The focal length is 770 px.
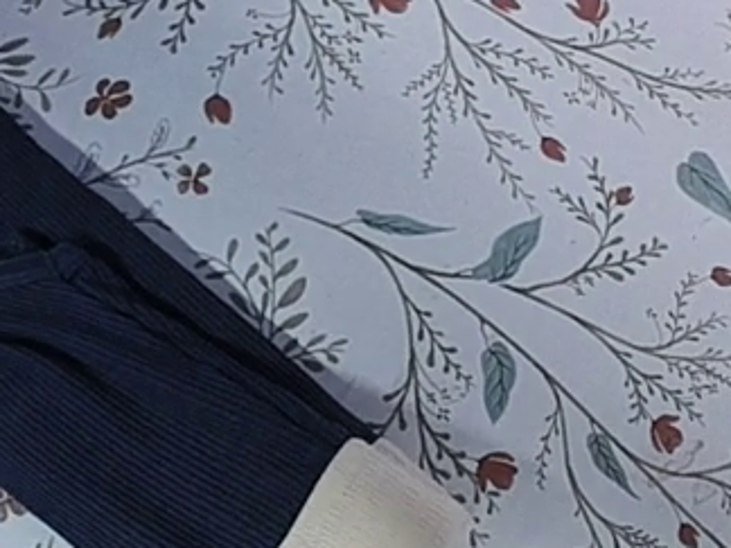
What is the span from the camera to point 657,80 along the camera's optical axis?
25.5 centimetres

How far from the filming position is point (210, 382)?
207 millimetres

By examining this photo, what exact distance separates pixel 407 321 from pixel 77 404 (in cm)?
9.7

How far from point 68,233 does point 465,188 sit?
0.407 feet

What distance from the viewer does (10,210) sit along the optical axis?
0.735 ft

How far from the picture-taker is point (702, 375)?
0.220 metres

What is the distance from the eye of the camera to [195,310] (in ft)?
0.706

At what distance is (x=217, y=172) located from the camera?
23.9cm

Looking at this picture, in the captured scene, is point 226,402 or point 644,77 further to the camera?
point 644,77

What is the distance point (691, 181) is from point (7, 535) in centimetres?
24.3

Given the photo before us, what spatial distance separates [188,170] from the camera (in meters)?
0.239

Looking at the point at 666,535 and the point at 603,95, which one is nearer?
the point at 666,535

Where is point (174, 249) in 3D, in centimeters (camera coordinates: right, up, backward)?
(-5.8, 0.7, -23.0)

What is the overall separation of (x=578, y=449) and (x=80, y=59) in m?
0.211

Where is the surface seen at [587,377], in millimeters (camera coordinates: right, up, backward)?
(66, -31, -220)

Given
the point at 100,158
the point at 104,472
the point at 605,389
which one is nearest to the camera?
the point at 104,472

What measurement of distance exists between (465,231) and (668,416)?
0.276 ft

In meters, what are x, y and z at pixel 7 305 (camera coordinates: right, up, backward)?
(-0.106, -0.010, -0.210)

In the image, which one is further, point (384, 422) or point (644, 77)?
point (644, 77)

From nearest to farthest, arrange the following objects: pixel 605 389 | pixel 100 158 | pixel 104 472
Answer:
pixel 104 472
pixel 605 389
pixel 100 158

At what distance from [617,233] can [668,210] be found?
0.069 feet

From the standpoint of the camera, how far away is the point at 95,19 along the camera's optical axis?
260mm

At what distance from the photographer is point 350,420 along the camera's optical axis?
21.0 centimetres
